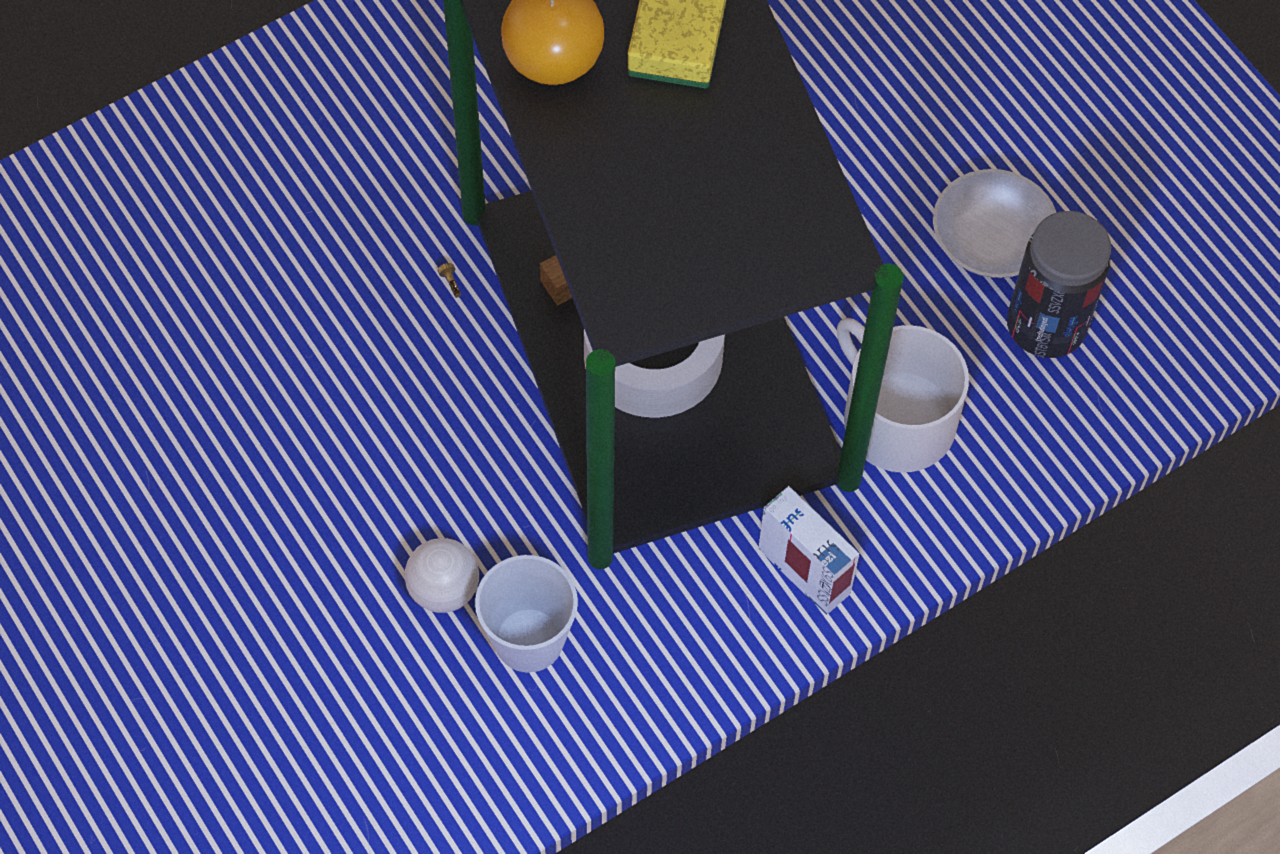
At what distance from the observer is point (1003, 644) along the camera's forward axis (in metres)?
2.916

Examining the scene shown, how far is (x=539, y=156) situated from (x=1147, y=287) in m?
0.596

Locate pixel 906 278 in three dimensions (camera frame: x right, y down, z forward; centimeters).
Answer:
(21.9, -12.2, 217.2)

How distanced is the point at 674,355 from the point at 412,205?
0.262 m

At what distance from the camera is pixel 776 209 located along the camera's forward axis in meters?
1.819

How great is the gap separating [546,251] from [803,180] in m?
0.385

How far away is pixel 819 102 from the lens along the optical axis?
2248mm

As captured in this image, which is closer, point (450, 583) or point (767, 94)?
point (767, 94)

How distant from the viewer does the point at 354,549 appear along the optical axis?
205.7cm

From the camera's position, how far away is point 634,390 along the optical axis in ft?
6.758

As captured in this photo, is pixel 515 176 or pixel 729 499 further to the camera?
pixel 515 176

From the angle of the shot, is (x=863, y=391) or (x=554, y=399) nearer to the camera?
(x=863, y=391)

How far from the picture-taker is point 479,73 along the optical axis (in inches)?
88.82

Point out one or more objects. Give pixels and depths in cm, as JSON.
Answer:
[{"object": "ball", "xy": [442, 575], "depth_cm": 199.0}, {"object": "box", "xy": [808, 550], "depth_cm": 197.7}]

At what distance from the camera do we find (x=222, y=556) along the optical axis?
205.3cm

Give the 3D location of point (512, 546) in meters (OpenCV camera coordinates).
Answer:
(-0.099, 0.093, 2.060)

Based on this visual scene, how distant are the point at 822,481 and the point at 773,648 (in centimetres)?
14.2

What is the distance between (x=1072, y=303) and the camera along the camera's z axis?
2053mm
